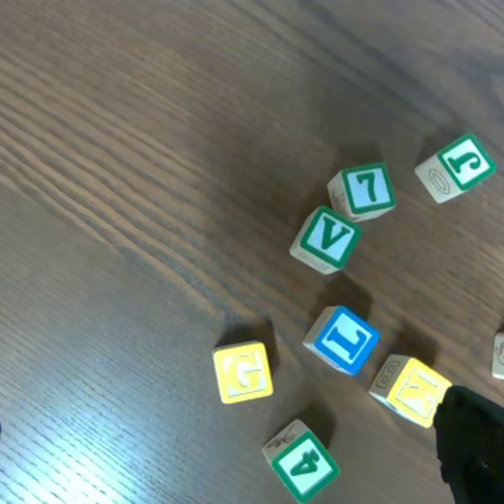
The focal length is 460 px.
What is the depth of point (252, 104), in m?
0.319
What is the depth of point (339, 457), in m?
0.286
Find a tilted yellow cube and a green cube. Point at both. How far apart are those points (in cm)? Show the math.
Tilted yellow cube: pixel (412, 389), depth: about 26.4 cm
Green cube: pixel (301, 459), depth: about 25.6 cm
Gap in the image plane: about 7.6 cm
Depth gap = 26.4 - 25.6 = 0.8 cm
Straight-line distance = sqrt(gap in the image plane^2 + depth gap^2) = sqrt(7.6^2 + 0.8^2) = 7.6 cm
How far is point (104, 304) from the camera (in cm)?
29.5
